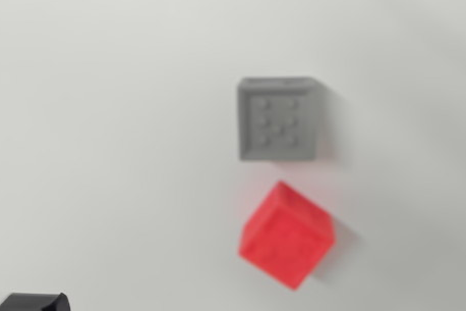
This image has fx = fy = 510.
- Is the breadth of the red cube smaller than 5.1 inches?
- Yes.
